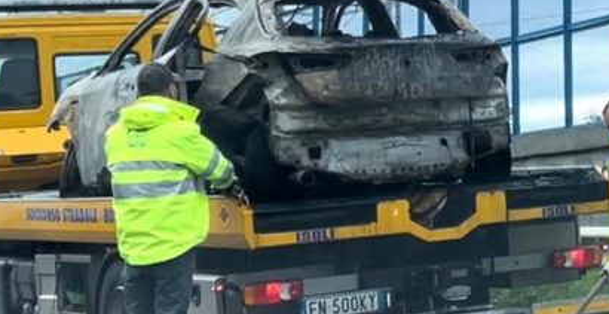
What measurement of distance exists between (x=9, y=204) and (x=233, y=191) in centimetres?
294

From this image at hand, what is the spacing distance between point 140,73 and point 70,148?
2.21 metres

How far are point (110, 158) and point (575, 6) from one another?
25.7 feet

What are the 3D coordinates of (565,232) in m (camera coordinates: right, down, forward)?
(1.52, 0.44, 7.68)

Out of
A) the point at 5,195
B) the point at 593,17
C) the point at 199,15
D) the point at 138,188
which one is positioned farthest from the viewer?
the point at 593,17

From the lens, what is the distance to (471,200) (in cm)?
714

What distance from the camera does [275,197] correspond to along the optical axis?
7083 mm

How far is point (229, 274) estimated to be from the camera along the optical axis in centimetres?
684

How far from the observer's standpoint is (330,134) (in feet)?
22.7

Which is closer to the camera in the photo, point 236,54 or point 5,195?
point 236,54

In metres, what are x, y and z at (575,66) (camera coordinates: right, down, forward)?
(2.77, -0.92, 13.48)

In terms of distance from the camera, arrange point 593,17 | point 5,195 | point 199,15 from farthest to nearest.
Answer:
point 593,17 → point 5,195 → point 199,15

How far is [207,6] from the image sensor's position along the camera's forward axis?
7.82 metres

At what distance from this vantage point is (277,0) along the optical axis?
7.30 metres

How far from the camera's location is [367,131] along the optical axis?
23.1 feet

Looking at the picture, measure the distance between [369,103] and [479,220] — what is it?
889 millimetres

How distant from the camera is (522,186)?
24.3ft

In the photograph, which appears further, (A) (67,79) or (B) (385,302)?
(A) (67,79)

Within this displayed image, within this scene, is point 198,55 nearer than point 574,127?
Yes

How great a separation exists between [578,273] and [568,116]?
19.7ft

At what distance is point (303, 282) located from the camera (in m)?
6.78

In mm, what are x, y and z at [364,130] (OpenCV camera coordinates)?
(322, -143, 7030)

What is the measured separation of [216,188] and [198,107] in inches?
30.4
